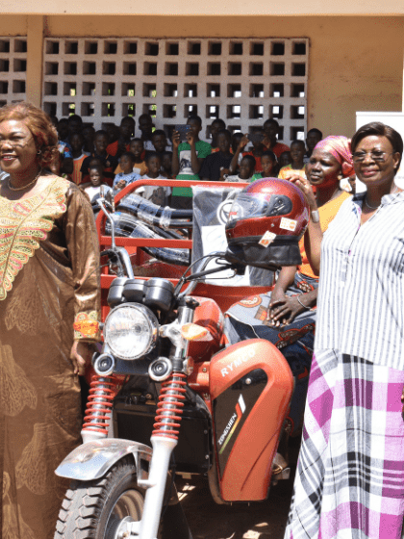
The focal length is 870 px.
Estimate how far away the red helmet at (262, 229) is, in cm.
291.4
